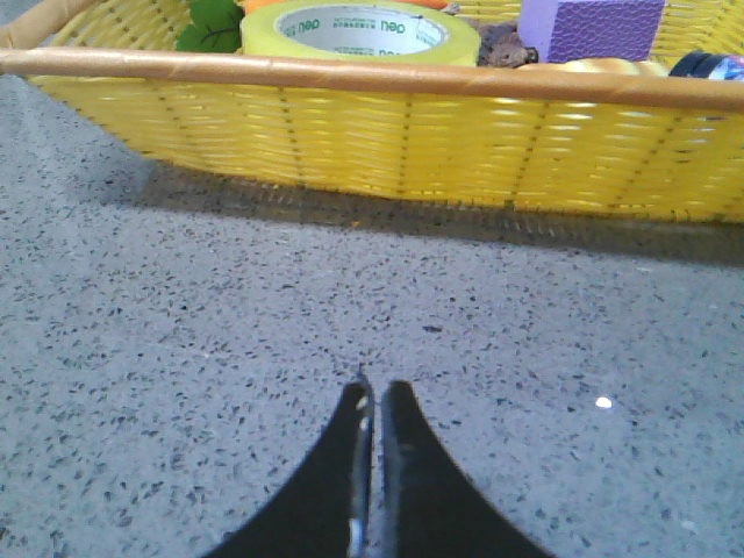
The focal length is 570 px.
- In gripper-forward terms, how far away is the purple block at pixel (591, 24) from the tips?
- around 9.4 inches
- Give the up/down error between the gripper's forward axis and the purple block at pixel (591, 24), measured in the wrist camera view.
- 3.3 inches up
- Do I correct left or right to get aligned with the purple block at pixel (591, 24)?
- right
